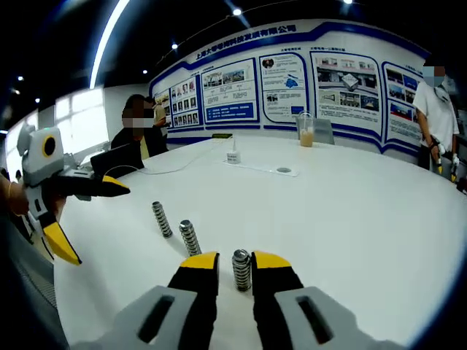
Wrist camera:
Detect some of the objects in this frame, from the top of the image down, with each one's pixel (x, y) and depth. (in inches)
- plastic cup: [305, 121], 26.4 in
- gray chair: [323, 130], 55.6 in
- small white bottle: [233, 157], 19.3 in
- black laptop: [116, 162], 18.7 in

